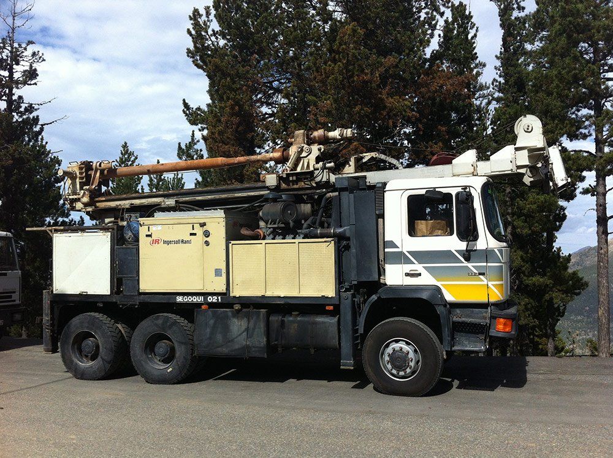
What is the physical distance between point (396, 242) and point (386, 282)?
1.97 ft

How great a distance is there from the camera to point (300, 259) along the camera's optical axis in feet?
27.9

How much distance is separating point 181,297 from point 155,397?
169cm

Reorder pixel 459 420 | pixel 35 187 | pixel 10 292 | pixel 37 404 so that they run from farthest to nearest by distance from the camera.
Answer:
pixel 35 187
pixel 10 292
pixel 37 404
pixel 459 420

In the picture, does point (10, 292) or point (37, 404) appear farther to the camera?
point (10, 292)

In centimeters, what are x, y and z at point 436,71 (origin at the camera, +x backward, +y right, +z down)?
(-1817, 424, -513)

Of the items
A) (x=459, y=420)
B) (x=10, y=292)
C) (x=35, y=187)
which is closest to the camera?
(x=459, y=420)

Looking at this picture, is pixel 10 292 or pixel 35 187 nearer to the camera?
pixel 10 292

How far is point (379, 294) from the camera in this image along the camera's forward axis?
8008 mm

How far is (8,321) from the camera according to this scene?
1416 centimetres

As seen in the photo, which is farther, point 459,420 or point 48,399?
point 48,399

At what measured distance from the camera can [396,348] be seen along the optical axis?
25.7ft

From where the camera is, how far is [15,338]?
17094 mm

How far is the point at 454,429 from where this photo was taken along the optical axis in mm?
6227

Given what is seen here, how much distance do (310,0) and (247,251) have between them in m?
15.2

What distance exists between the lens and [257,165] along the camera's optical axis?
19.0 m

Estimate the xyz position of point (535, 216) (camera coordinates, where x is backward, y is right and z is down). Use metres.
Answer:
(-19.16, 7.86, -0.42)

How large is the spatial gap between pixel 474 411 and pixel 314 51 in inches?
557

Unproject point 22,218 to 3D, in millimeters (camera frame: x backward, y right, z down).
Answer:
(-21328, -10862, -398)

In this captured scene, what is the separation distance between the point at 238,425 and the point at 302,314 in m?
2.40

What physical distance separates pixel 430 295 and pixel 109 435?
4.43m

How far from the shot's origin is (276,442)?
593cm

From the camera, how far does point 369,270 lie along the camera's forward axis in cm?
816
